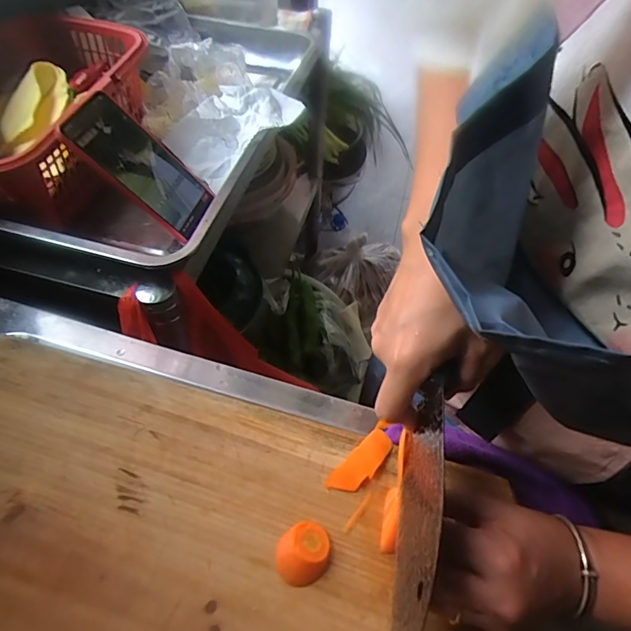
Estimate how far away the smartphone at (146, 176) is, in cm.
46.4
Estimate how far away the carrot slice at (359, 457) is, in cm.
34.5
